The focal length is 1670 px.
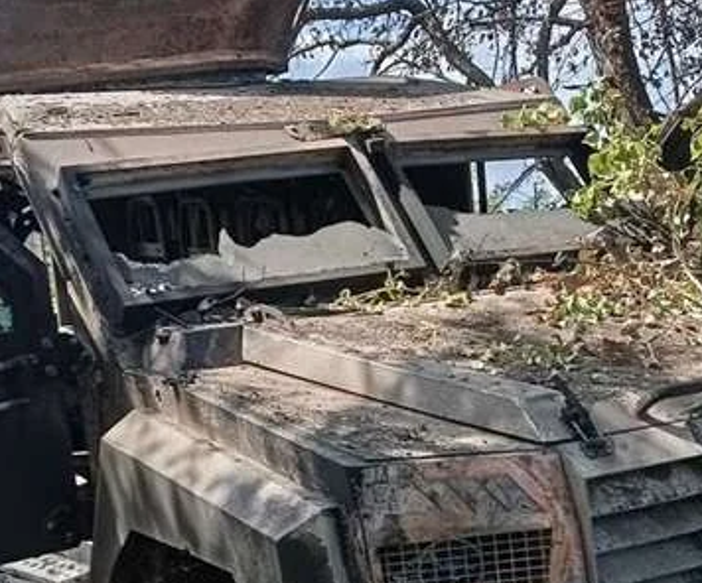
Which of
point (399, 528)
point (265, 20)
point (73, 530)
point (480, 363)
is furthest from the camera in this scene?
point (265, 20)

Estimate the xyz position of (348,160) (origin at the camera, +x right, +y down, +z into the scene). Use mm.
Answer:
(-9, -438, 5680)

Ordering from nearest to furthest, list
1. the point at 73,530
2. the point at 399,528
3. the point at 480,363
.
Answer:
the point at 399,528 < the point at 480,363 < the point at 73,530

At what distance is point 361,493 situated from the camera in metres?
3.73

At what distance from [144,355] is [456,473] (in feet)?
4.50

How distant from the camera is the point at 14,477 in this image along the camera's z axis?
16.8 ft

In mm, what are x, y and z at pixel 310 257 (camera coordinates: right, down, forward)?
(-127, -107, 5310)

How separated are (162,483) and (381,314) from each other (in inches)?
40.0

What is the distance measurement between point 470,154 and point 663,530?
94.3 inches

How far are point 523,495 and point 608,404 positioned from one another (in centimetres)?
42

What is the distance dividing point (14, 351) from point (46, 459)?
351 millimetres

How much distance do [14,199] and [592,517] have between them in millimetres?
2784

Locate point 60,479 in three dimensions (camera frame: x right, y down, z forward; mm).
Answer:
(-898, 582, 5161)

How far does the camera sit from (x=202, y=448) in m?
4.36

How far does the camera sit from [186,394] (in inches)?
179

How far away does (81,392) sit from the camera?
5.21 m

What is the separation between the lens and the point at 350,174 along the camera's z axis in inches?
223

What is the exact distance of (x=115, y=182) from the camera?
17.2 feet

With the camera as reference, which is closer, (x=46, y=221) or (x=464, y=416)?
(x=464, y=416)

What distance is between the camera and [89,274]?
4.99m

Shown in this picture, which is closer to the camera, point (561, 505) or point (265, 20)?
point (561, 505)

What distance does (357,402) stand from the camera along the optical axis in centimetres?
428

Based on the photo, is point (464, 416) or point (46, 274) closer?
point (464, 416)
